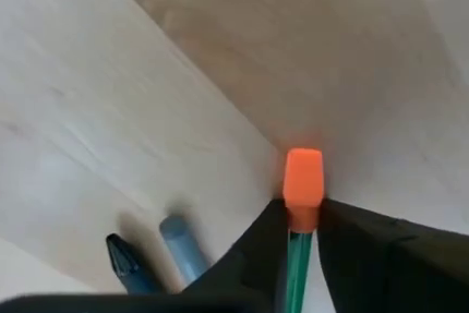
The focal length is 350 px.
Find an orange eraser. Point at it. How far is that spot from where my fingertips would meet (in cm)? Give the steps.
Where the fingertips would meet: at (302, 217), depth ~ 10.9 cm
Orange eraser: at (304, 184), depth ~ 9.6 cm
Forward = object depth - fingertip depth = 9.6 - 10.9 = -1.3 cm
Right of the fingertips ~ -0.1 cm
Down from the fingertips ~ -1.1 cm
Distance = sqrt(forward**2 + right**2 + down**2) = sqrt((-1.3)**2 + (-0.1)**2 + (-1.1)**2) = 1.7 cm
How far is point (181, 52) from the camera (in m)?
0.084
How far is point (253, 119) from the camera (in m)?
0.093
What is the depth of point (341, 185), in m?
0.105
